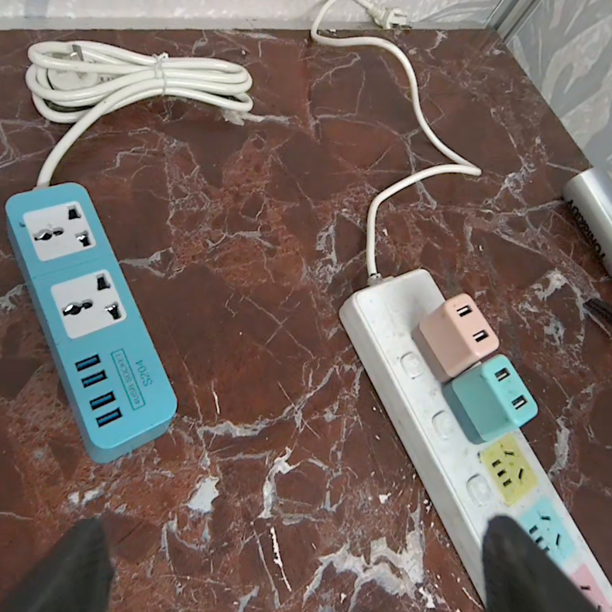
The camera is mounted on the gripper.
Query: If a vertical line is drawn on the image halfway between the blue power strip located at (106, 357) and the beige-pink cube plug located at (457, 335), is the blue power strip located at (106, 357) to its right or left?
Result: left
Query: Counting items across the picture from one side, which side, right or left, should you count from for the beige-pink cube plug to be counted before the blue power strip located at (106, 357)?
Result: right
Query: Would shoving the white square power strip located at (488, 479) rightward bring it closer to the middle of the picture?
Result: no
